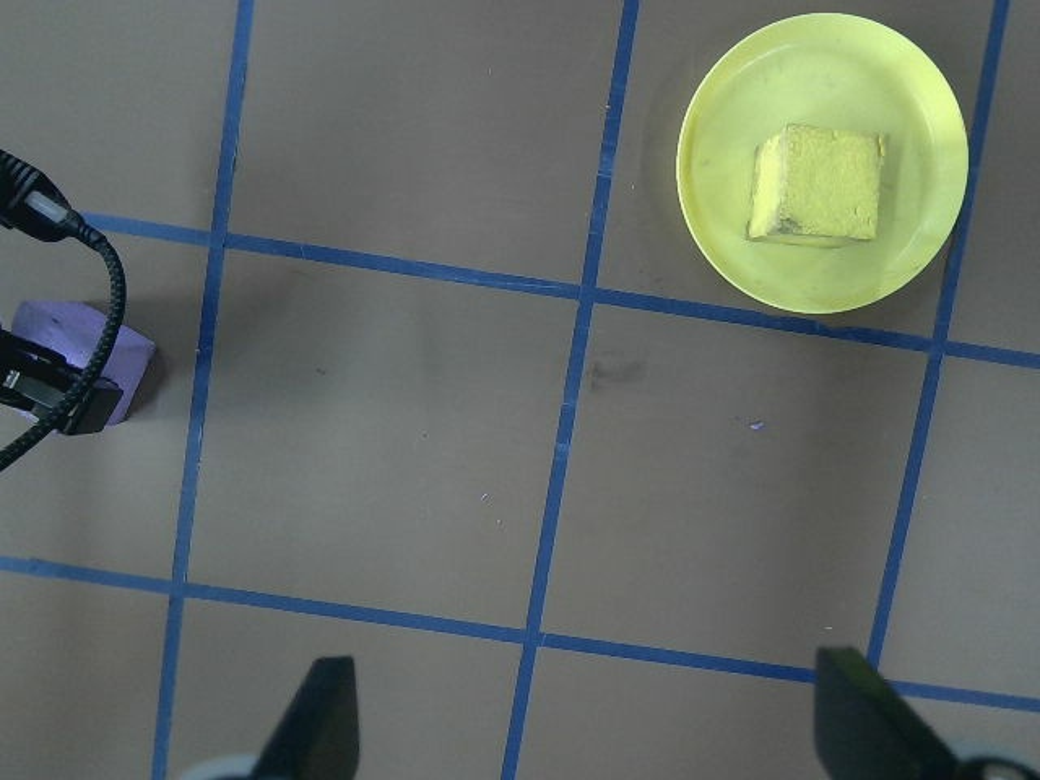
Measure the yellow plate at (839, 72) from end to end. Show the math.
Physical size ~ 18.0 cm
Endpoints: (755, 296), (888, 30)
Size in the image = sqrt((888 - 755)**2 + (296 - 30)**2) = 297 px
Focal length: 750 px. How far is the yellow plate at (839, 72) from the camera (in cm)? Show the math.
Distance = focal length * physical size / size in the image = 750 * 18.0 / 297 = 45.5 cm
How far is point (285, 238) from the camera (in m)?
0.486
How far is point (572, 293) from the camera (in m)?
0.493
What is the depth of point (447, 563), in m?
0.510
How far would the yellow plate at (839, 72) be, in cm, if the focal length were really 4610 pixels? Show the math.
Distance = focal length * physical size / size in the image = 4610 * 18.0 / 297 = 279.4 cm
